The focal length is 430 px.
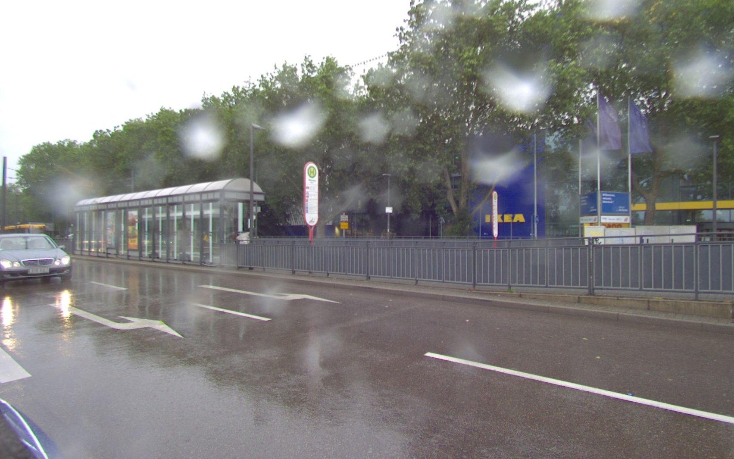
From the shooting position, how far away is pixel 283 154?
45.4 m

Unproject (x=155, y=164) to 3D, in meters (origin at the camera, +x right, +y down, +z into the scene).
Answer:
(-25.95, -7.70, 52.93)

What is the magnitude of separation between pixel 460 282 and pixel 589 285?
2418 mm

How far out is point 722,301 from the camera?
19.4 feet

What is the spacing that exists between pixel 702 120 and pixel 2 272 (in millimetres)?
35770

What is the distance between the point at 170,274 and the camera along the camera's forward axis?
1517cm

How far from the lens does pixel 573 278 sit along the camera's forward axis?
7320 mm

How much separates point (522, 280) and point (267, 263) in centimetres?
788

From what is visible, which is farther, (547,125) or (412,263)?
(547,125)

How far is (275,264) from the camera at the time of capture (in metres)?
12.9

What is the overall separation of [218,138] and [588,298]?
37435 mm

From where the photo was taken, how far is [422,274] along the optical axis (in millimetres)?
9419

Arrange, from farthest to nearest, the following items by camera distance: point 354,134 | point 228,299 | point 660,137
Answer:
point 354,134 → point 660,137 → point 228,299

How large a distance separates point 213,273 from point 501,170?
24.3 metres

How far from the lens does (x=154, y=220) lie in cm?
1860

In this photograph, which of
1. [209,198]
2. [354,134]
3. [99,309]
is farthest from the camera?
[354,134]

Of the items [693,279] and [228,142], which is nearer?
[693,279]

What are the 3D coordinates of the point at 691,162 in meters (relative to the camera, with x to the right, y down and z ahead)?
(22.02, -4.43, 28.82)

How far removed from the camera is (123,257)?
68.0ft

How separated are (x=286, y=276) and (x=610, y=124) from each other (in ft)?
86.0

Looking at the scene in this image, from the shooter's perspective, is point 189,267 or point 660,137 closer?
point 189,267

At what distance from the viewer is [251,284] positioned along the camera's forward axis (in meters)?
11.4

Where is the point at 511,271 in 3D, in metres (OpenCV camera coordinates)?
(2.69, 0.76, 8.00)
